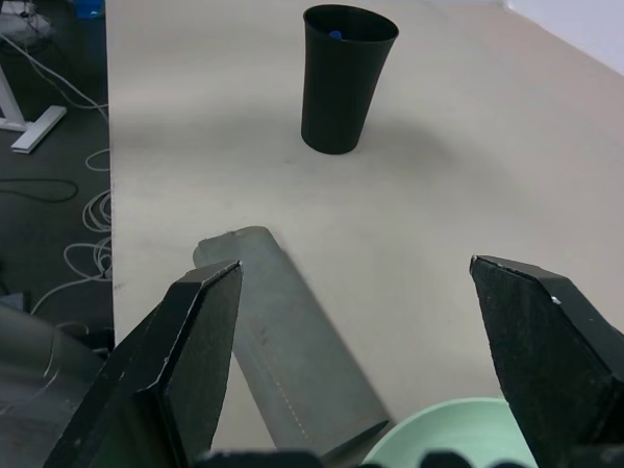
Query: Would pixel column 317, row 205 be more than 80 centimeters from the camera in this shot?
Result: no
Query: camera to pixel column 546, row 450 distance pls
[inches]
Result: 2.8 inches
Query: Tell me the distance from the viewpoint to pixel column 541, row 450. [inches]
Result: 2.9 inches
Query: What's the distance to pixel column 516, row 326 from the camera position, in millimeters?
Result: 83 millimeters
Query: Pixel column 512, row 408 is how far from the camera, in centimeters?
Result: 8.4 centimeters
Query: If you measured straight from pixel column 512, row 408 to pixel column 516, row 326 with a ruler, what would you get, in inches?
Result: 0.7 inches
